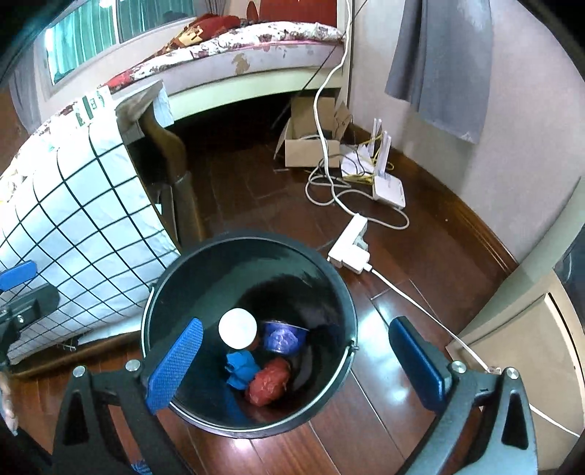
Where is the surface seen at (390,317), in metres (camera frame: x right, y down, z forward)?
(0.209, 0.144, 0.446)

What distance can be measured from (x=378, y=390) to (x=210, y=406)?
313 millimetres

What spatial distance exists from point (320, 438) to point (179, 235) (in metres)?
0.551

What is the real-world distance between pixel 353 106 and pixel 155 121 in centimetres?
80.1

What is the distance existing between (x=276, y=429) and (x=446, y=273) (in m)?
0.559

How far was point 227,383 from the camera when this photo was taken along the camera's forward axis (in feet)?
1.116

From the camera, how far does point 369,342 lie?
41.7 cm

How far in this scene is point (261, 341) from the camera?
15.17 inches

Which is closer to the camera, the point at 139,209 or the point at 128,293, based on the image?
the point at 139,209

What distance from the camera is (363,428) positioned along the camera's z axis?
31.1 cm

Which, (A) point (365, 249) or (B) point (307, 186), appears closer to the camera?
(A) point (365, 249)

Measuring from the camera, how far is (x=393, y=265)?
52.3 centimetres

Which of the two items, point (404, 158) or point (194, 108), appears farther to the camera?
point (404, 158)

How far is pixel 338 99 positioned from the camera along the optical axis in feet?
2.610

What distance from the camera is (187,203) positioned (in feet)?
1.894

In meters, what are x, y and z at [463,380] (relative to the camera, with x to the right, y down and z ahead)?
(0.058, 0.045, 0.051)

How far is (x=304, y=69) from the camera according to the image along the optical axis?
0.637 m
